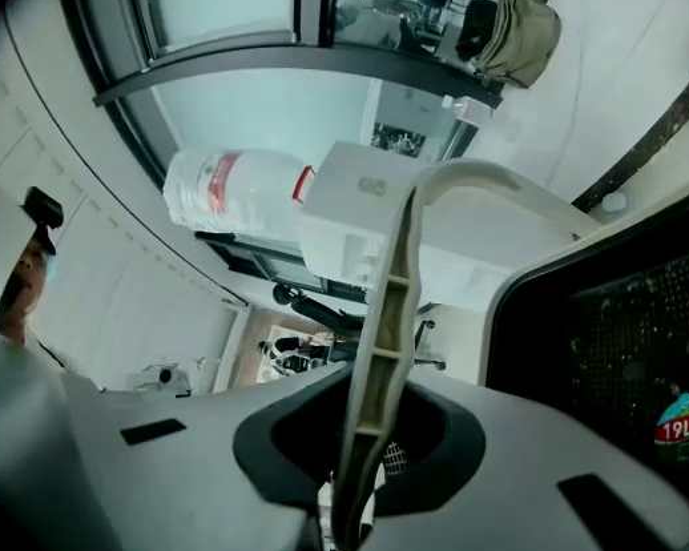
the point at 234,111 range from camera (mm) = 794
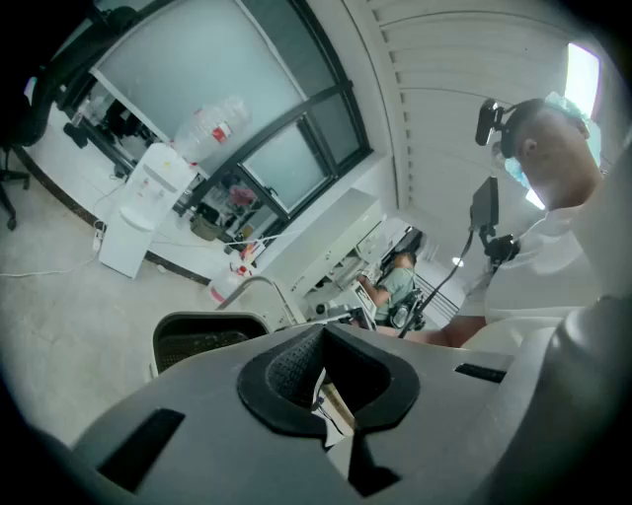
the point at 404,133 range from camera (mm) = 1497
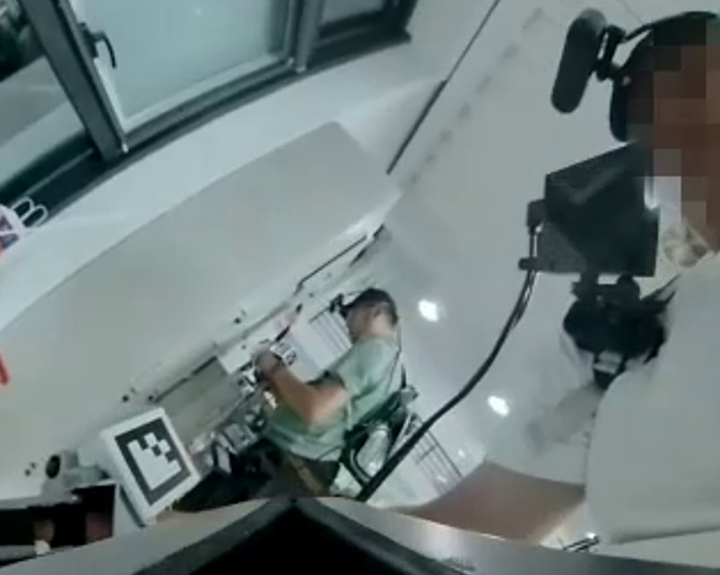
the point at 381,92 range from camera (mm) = 1582
